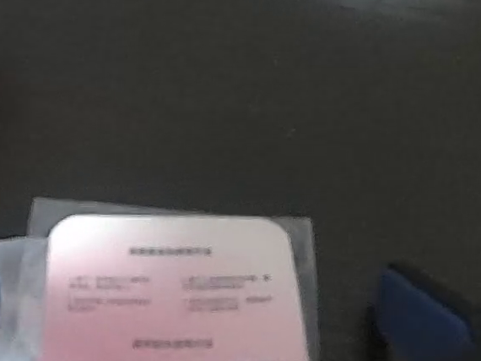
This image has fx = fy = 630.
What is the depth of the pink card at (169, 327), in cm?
15.8
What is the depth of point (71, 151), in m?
0.199
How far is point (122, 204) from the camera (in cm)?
18.6
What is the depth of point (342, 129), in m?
0.193
